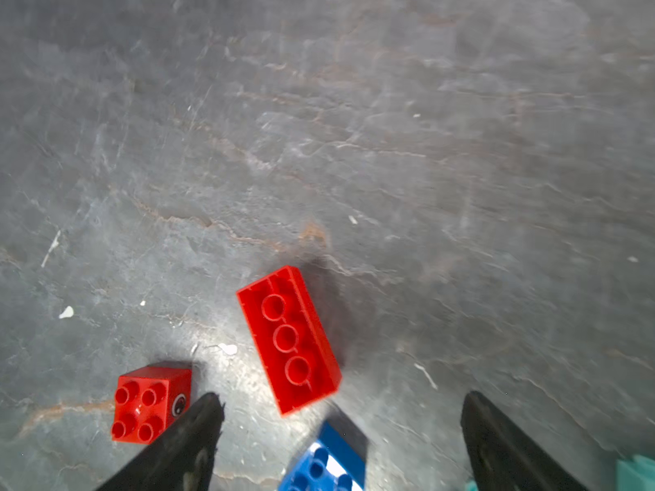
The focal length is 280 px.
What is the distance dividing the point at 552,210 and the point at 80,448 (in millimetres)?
312

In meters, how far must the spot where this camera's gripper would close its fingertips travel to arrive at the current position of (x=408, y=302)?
0.07

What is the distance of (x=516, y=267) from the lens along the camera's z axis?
5.73 inches

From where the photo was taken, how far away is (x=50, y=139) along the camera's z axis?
215 mm

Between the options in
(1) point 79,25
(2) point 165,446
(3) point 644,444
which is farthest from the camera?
(1) point 79,25

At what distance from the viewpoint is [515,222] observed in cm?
14.8

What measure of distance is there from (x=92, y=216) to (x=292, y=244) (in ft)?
0.47

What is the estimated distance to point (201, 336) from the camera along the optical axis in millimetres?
175

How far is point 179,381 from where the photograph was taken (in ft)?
0.54

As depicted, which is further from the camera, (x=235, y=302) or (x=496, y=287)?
(x=235, y=302)

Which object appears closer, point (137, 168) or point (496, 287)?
point (496, 287)

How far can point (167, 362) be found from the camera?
17.7cm

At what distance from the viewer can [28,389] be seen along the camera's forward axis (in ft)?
0.63

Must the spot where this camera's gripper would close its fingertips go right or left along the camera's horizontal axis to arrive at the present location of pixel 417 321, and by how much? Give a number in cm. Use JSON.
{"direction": "right", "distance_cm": 4.4}

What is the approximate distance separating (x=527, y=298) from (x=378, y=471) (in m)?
0.12

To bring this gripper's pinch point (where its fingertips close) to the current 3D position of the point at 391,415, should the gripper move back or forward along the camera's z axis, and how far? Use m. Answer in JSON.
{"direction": "forward", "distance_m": 0.054}

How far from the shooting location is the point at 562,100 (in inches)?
5.94

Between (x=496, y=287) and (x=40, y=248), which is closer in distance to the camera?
(x=496, y=287)

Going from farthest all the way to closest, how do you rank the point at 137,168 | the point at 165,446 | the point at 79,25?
the point at 79,25 → the point at 137,168 → the point at 165,446

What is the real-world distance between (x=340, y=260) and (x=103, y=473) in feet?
0.62

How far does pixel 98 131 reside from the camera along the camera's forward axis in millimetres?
208

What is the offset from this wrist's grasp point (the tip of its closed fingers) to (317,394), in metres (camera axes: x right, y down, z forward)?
(-0.011, 0.018, 0.042)

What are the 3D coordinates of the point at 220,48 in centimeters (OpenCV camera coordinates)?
(-7.5, -12.9, 19.8)

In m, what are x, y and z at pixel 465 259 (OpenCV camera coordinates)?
(0.079, 0.007, 0.151)

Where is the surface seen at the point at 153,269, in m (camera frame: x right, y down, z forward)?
(-0.113, 0.015, 0.187)

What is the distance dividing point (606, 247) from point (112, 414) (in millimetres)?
303

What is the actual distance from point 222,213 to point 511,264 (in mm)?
176
